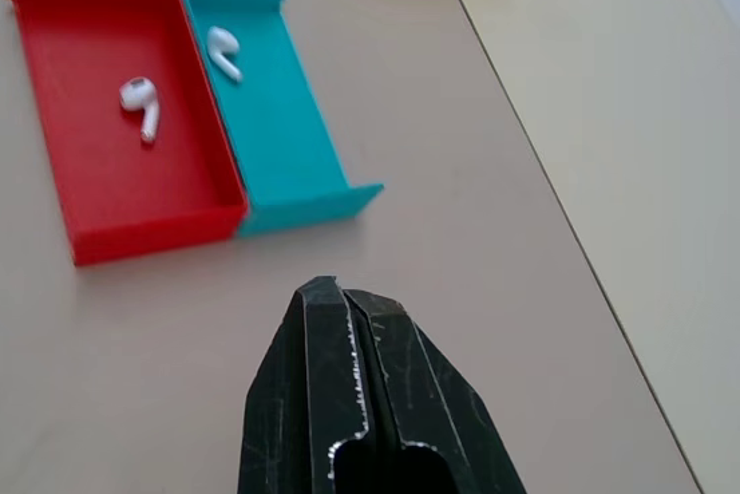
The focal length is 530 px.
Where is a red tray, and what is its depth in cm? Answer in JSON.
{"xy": [102, 20], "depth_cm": 27.1}
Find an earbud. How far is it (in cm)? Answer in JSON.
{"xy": [138, 94], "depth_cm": 25.6}
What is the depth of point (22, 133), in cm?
24.0
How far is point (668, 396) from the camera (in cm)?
32.3
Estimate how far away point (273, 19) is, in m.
0.313
